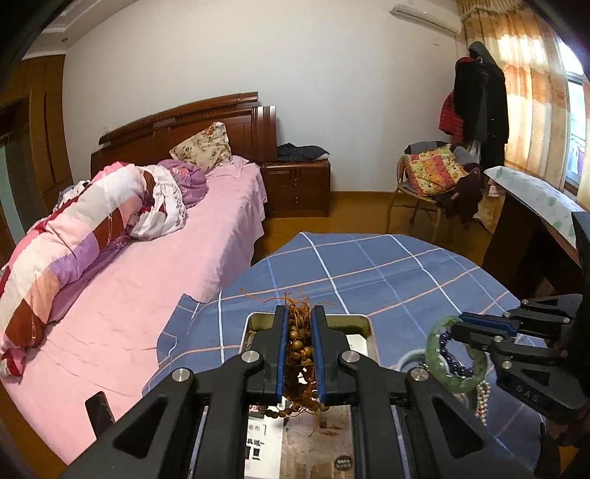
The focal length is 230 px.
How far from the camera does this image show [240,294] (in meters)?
0.346

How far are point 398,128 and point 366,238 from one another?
1994mm

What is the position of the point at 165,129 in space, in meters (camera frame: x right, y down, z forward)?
(-1.150, -1.088, 1.515)

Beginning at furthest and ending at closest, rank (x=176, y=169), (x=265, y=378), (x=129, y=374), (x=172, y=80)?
(x=172, y=80) > (x=176, y=169) > (x=129, y=374) > (x=265, y=378)

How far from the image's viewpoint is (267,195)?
174.1 cm

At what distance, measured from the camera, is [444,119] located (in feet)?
4.632

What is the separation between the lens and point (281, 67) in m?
1.461

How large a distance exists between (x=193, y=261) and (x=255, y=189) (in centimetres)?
84.4

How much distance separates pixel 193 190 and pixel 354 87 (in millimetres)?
1662

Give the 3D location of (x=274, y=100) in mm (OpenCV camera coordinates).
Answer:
(-198, -1343, 1637)

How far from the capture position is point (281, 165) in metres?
1.647

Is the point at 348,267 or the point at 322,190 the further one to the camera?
the point at 322,190

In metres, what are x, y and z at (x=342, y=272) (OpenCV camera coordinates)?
(0.078, 0.031, 0.385)

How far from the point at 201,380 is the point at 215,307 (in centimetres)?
27.6

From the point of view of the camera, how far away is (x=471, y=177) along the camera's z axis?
104.3cm

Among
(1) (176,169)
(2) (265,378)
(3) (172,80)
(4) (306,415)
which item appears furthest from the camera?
(3) (172,80)

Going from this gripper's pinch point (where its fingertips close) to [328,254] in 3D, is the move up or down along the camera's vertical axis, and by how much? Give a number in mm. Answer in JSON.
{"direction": "up", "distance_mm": 35}

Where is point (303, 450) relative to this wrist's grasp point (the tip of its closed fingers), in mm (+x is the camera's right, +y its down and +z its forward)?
(6, 158, 32)

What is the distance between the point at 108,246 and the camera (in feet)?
2.180

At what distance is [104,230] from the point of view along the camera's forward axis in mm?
609

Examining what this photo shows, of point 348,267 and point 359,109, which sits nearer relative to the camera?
point 348,267

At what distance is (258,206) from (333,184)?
1038 mm

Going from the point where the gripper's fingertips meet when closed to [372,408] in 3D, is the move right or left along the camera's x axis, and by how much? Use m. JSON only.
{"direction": "right", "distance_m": 0.021}

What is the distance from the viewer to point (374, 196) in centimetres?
219.7

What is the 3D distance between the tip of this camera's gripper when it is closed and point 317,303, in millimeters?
210

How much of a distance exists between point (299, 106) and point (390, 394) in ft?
6.921
